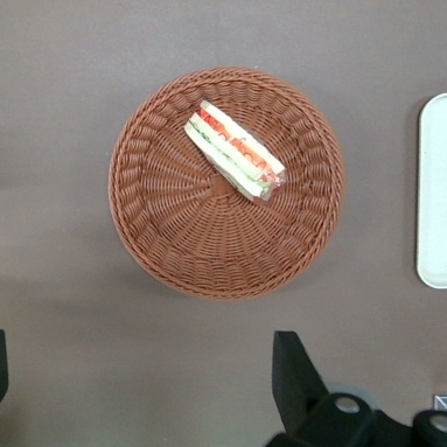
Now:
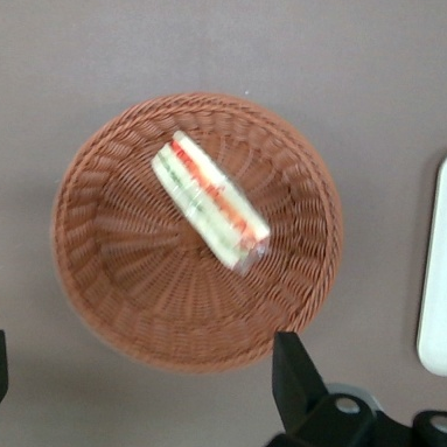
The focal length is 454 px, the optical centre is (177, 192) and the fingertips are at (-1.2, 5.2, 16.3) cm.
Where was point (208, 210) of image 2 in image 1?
[234, 157]
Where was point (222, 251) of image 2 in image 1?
[248, 185]
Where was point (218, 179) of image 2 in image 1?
[240, 132]
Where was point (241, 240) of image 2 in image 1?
[263, 175]
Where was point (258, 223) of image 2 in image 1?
[275, 161]
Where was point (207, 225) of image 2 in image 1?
[234, 168]
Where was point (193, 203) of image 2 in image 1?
[221, 153]
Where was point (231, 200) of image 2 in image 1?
[252, 146]
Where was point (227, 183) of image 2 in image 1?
[247, 135]
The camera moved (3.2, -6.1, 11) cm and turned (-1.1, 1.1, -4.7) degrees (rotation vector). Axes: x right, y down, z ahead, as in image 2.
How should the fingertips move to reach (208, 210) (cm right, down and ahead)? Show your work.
Same point in image 1: (234, 157)
Lens distortion: small
Without the rotation = (234, 157) rotated by (1.1, -1.1, 4.7) degrees = (228, 153)
Shift in y = 153 − 210 = -57 px
Pixels from centre = 153 − 192 = -39 px
Depth = (focal length × move down − pixels from centre × move ahead) / shift = (454 × (-6.1) − (-39) × 11) / (-57) = (-2769.4 − (-429)) / (-57) = -2340.4 / (-57) = 41.1 cm
Right of the camera = (x − centre x) × depth / focal length = (208 − 177) × 41.1 / 454 = 2.8 cm
Down from the camera = (y − centre y) × depth / focal length = (210 − 192) × 41.1 / 454 = 1.6 cm
From the fingertips = (right, down, depth) − fingertips = (2.8, 1.6, 41.1) − (-1.2, 5.2, 16.3) = (4.0, -3.6, 24.8) cm
Would the fingertips close on that exact spot? no
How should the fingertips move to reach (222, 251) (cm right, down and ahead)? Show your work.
Same point in image 1: (248, 185)
Lens distortion: small
Without the rotation = (248, 185) rotated by (1.1, -1.1, 4.7) degrees = (240, 182)
Shift in y = 182 − 251 = -69 px
Pixels from centre = 182 − 192 = -10 px
Depth = (focal length × move down − pixels from centre × move ahead) / shift = (454 × (-6.1) − (-10) × 11) / (-69) = (-2769.4 − (-110)) / (-69) = -2659.4 / (-69) = 38.5 cm
Right of the camera = (x − centre x) × depth / focal length = (222 − 177) × 38.5 / 454 = 3.8 cm
Down from the camera = (y − centre y) × depth / focal length = (251 − 192) × 38.5 / 454 = 5.0 cm
From the fingertips = (right, down, depth) − fingertips = (3.8, 5.0, 38.5) − (-1.2, 5.2, 16.3) = (5.0, -0.2, 22.2) cm
Would the fingertips close on that exact spot? no
